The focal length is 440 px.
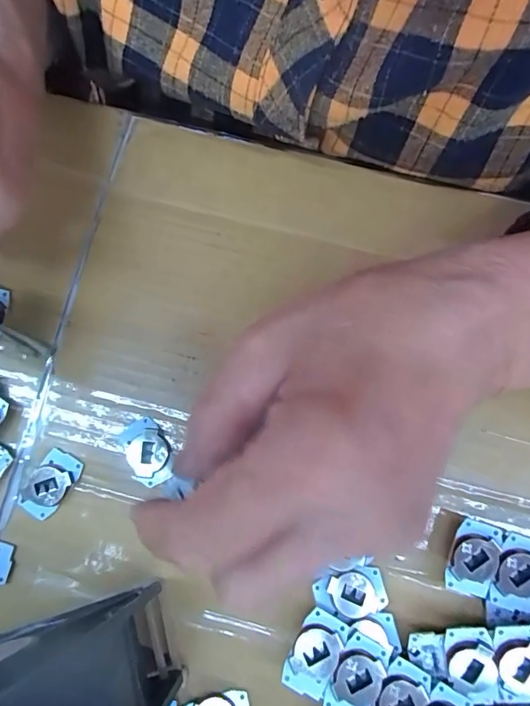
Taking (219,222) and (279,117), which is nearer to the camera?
(279,117)

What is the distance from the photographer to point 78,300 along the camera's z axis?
217 mm

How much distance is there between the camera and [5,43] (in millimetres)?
176

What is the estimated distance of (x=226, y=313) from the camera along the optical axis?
211 millimetres

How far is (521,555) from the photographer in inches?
6.75

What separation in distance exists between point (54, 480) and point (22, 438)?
0.089 ft

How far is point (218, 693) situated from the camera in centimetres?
17.7

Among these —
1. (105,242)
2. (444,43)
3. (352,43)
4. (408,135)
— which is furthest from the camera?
(105,242)

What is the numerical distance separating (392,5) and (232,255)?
0.114m

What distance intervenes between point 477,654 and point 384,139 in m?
0.219

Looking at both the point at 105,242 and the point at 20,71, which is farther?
the point at 105,242

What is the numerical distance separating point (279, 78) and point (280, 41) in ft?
0.042

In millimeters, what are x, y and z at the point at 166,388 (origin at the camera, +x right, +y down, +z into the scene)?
(-46, 17, 207)

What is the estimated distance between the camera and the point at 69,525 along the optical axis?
19.5 cm

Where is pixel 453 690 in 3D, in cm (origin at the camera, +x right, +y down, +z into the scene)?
(7.3, 13.1, 16.4)

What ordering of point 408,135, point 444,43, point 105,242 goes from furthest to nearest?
point 105,242 → point 408,135 → point 444,43

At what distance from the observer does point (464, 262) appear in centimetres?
14.4

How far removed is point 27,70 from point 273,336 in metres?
0.152

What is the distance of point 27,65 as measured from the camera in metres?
0.181

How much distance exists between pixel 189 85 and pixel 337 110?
2.85 inches

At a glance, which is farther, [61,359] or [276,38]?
[61,359]

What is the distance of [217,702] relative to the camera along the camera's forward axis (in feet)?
0.574

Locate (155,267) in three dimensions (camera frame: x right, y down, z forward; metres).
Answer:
(-0.055, -0.042, 0.220)
